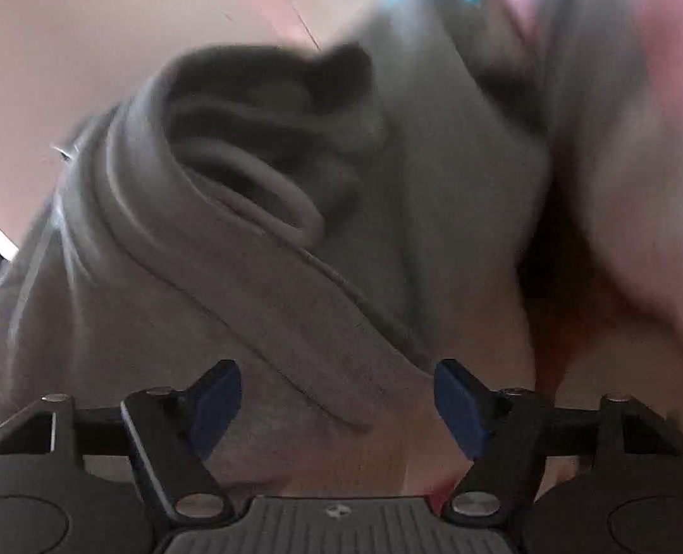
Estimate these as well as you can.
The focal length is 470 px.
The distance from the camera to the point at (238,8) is 117.2 cm.
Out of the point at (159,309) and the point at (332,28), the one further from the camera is the point at (332,28).
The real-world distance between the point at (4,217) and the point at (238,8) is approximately 100.2 cm.
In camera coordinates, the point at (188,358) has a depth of 14.6 cm.
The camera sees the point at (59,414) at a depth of 7.7 cm.
